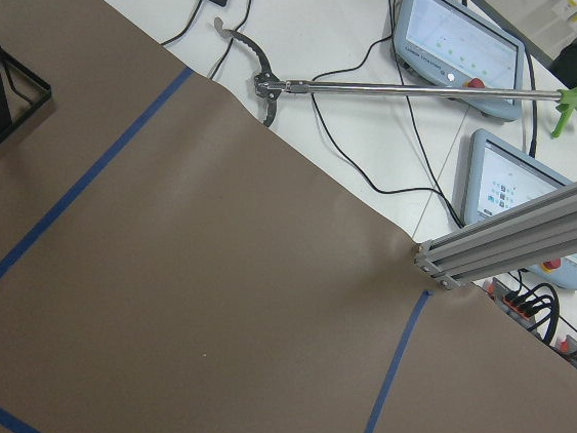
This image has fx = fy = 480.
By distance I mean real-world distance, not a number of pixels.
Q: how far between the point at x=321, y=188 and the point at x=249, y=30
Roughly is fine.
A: roughly 34 cm
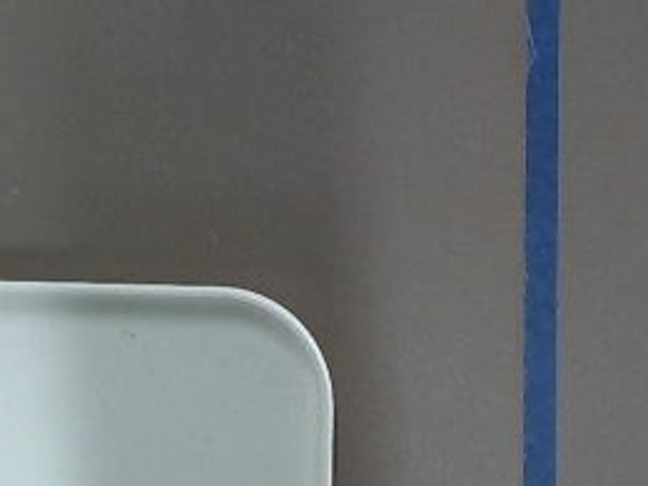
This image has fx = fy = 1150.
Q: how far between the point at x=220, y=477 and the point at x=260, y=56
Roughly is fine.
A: roughly 13 cm
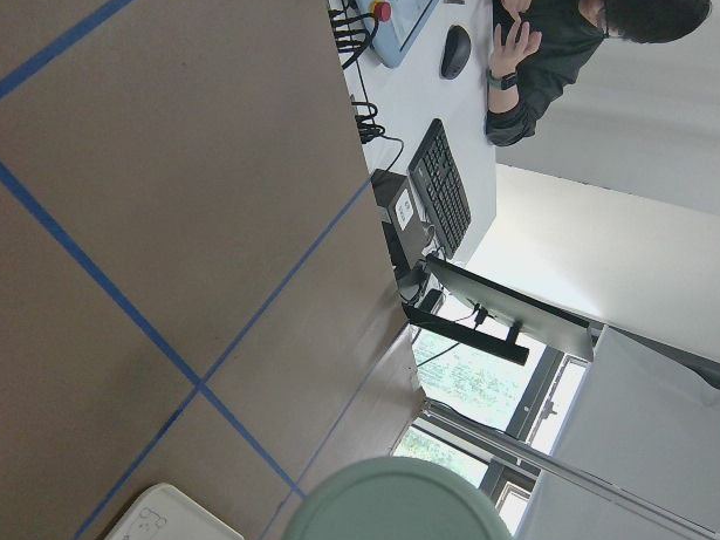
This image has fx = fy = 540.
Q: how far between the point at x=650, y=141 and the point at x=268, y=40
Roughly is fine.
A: roughly 216 cm
